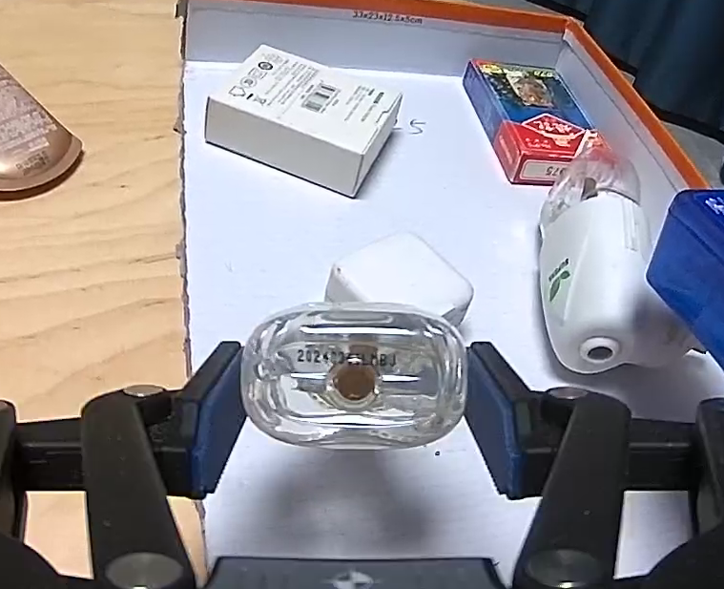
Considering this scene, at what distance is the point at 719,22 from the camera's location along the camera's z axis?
1074 millimetres

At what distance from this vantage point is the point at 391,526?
0.218 m

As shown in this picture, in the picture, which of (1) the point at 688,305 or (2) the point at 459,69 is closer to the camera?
(1) the point at 688,305

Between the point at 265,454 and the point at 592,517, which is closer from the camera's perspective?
the point at 592,517

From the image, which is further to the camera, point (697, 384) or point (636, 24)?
point (636, 24)

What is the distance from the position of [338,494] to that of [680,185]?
0.216 metres

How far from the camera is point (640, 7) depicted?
1242mm

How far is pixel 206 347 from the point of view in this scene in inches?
9.80

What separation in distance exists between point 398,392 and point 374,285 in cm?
10.7

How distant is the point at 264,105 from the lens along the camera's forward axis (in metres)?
0.304

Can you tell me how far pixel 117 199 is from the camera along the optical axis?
289 millimetres

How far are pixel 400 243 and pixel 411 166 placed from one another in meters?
0.090

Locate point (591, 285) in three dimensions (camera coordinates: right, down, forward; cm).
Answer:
(8.2, -0.2, 24.8)

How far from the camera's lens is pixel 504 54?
1.296 feet

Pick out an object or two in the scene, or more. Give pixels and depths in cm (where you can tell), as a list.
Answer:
- white charger cube [399, 285]
- clear glass bottle [356, 376]
- white carton [303, 118]: 30.4 cm
- orange-rimmed tray [629, 103]: 34.7 cm
- white bottle [589, 281]: 24.9 cm

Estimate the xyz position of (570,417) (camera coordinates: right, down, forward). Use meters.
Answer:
(0.032, 0.019, 0.105)

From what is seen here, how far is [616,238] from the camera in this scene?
0.256 metres

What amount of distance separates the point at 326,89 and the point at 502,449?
24.4 centimetres
